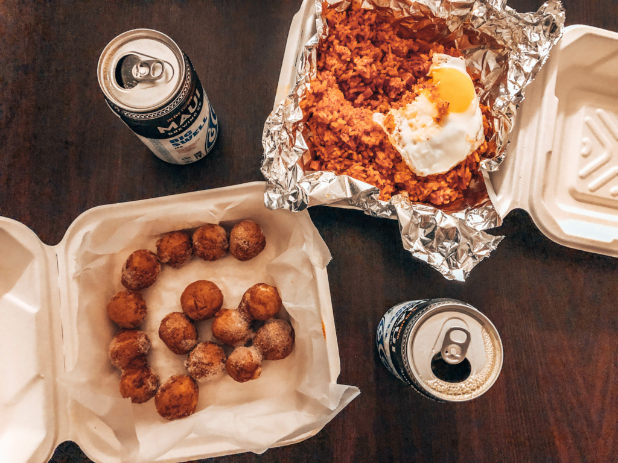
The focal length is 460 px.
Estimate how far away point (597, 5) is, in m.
0.402
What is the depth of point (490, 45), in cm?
36.4
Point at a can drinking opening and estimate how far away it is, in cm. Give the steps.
Position in the image: (451, 369)
Endpoints: (431, 365), (469, 374)
Size in the image = √((469 - 431)² + (374 - 365)²) = 39 px
Actual size ≈ 2.6 cm
Distance = focal length × actual size / size in the image = 460 × 2.6 / 39 = 30.7 cm
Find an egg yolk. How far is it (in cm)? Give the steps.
Position in the image: (454, 88)
Endpoints: (439, 69), (468, 106)
Size in the image = √((468 - 439)² + (106 - 69)²) = 47 px
Actual size ≈ 3.6 cm
Distance = focal length × actual size / size in the image = 460 × 3.6 / 47 = 35.2 cm
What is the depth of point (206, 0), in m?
0.394
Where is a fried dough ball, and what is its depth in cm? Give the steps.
Position in the image: (177, 396)
Endpoints: (161, 415), (192, 378)
Size in the image = √((192 - 161)² + (415 - 378)²) = 48 px
Actual size ≈ 3.7 cm
Distance = focal length × actual size / size in the image = 460 × 3.7 / 48 = 35.5 cm
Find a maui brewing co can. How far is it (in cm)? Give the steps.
Position in the image: (157, 96)
Endpoints: (117, 37), (201, 157)
Size in the image = √((201 - 117)² + (157 - 37)²) = 146 px
Actual size ≈ 9.5 cm
Distance = focal length × actual size / size in the image = 460 × 9.5 / 146 = 29.9 cm
